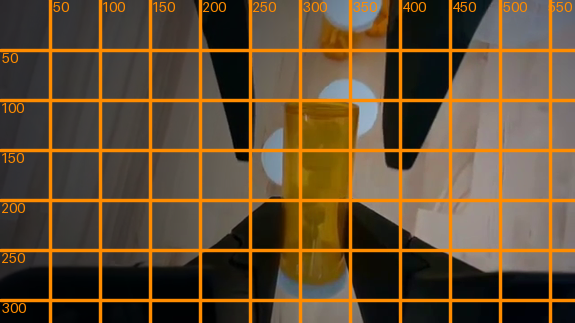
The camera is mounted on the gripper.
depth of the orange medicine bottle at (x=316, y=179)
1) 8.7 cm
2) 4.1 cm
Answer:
1
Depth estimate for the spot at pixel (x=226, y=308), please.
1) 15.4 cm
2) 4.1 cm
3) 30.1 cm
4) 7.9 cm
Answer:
2
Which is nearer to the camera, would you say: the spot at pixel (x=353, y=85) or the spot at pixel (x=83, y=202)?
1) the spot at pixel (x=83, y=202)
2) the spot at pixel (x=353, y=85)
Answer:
2
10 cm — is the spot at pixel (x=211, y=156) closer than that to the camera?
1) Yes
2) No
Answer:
2
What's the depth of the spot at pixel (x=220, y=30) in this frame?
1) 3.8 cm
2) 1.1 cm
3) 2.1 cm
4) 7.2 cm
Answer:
4
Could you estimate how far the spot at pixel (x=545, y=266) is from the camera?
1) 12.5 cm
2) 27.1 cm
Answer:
2
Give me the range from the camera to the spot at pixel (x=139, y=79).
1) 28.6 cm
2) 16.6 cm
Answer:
1
